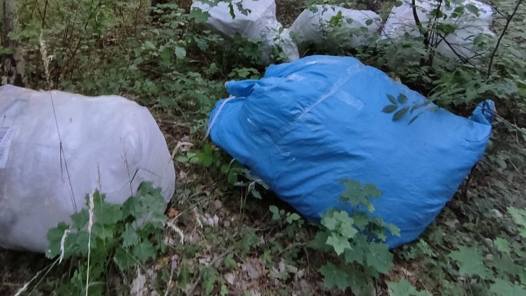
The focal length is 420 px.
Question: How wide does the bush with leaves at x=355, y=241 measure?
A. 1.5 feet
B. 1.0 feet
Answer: B

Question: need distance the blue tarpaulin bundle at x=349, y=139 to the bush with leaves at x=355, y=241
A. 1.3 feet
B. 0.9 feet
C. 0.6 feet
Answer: A

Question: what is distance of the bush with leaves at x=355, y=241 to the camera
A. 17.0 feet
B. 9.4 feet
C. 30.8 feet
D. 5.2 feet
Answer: D

